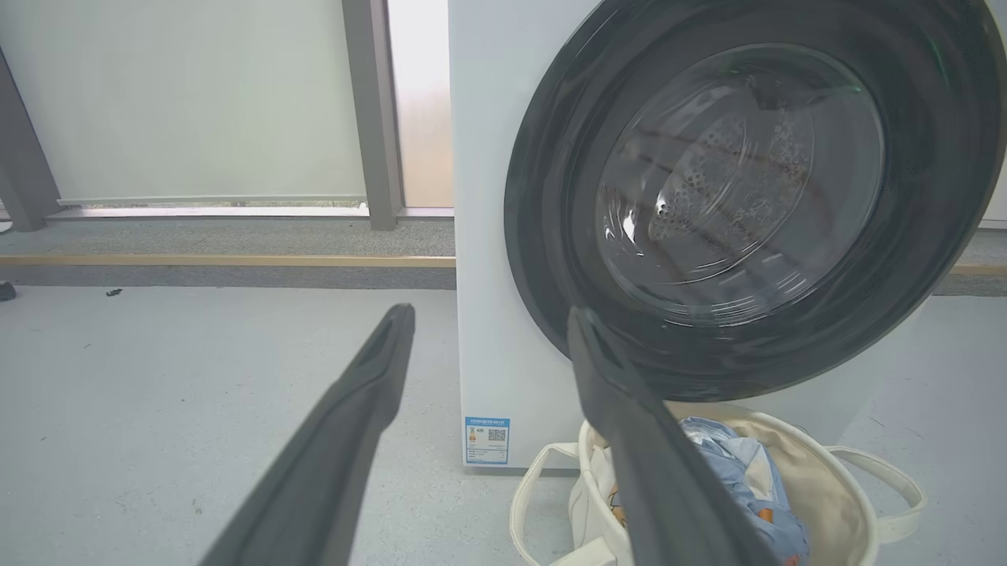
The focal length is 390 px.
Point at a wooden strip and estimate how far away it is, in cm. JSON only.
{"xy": [220, 260], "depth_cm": 120.7}
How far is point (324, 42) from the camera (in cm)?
116.3
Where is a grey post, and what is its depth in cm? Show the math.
Position in the image: (370, 110)
Edge pixels: (356, 116), (396, 112)
Apparent size = sqrt((396 - 356)**2 + (116 - 112)**2) = 40 px
Actual size ~ 12.6 cm
Distance from the camera = focal length * actual size / apparent size = 390 * 12.6 / 40 = 122.8 cm
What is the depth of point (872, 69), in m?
0.34
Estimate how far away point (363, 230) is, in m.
1.39
